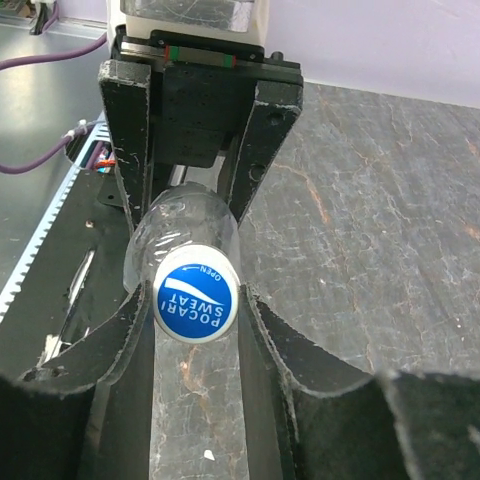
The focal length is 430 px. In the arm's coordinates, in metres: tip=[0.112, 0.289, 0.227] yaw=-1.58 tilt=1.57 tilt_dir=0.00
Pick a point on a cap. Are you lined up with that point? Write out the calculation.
Cap: pixel (195, 284)
Going straight down, the gripper lands at: (199, 289)
Error right in the picture ≈ -0.002 m
Error up in the picture ≈ -0.008 m
Picture right, in the arm's axes = (cos(yaw), sin(yaw)) = (cos(-1.58), sin(-1.58)) = (-0.009, -1.000)
Picture up, in the arm's axes = (-sin(yaw), cos(yaw)) = (1.000, -0.009)
Move = error right * picture right + error up * picture up = -0.002 * (-0.009, -1.000) + (-0.008) * (1.000, -0.009) = (-0.008, 0.002) m
New position = tip + move = (0.112, 0.289) + (-0.008, 0.002) = (0.104, 0.291) m
Length of the move = sqrt((-0.008)^2 + 0.002^2) = 0.008 m
Lined up (within 0.02 m)? 0.008 < 0.02, so yes
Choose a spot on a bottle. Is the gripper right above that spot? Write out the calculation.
Bottle: pixel (183, 254)
Going straight down, the gripper lands at: (199, 289)
Error right in the picture ≈ -0.006 m
Error up in the picture ≈ 0.002 m
Picture right, in the arm's axes = (cos(yaw), sin(yaw)) = (cos(-1.58), sin(-1.58)) = (-0.009, -1.000)
Picture up, in the arm's axes = (-sin(yaw), cos(yaw)) = (1.000, -0.009)
Move = error right * picture right + error up * picture up = -0.006 * (-0.009, -1.000) + 0.002 * (1.000, -0.009) = (0.002, 0.006) m
New position = tip + move = (0.112, 0.289) + (0.002, 0.006) = (0.114, 0.295) m
Length of the move = sqrt(0.002^2 + 0.006^2) = 0.006 m
Lined up (within 0.02 m)? 0.006 < 0.02, so yes
